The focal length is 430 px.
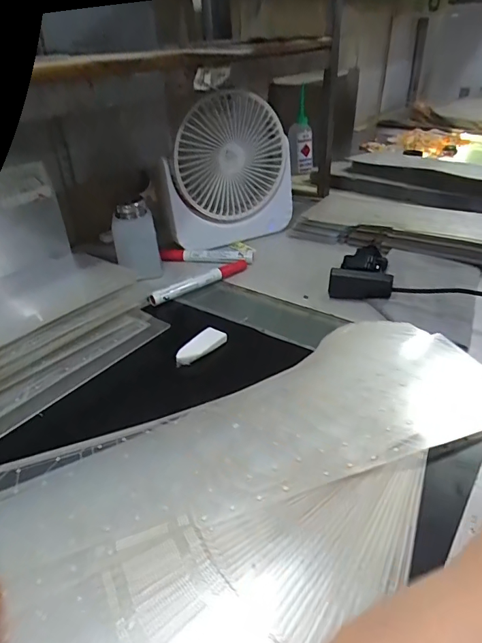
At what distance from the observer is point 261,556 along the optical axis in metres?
0.251

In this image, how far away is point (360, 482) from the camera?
291mm

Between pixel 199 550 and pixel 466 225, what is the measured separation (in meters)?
0.551

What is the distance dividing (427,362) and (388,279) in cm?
12.1

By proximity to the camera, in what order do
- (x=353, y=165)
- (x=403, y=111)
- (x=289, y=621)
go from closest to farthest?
(x=289, y=621)
(x=353, y=165)
(x=403, y=111)

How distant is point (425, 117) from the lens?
4.475 feet

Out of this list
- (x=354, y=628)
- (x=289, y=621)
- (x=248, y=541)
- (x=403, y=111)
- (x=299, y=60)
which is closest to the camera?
(x=354, y=628)

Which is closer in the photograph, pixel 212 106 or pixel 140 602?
pixel 140 602

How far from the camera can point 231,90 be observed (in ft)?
1.797

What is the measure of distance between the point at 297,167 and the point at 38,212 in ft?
2.020

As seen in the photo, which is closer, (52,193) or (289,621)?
(289,621)

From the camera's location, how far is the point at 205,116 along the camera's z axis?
1.792 ft

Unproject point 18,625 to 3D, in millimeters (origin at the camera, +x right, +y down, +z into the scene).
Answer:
(-119, 162, 231)

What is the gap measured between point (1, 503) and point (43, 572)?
0.231 ft

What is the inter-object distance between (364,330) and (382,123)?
128.0cm

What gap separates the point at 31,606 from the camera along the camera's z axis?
0.238 metres

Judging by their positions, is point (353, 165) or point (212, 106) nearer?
point (212, 106)

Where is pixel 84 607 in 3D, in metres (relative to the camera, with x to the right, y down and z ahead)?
(-0.085, 0.155, 0.234)

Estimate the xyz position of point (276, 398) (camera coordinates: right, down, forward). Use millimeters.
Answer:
(29, 63, 353)

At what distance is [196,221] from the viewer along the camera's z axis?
0.616 m

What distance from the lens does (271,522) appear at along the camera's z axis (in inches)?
10.50

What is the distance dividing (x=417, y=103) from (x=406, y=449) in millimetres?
1311

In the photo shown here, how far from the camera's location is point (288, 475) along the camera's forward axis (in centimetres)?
29.5
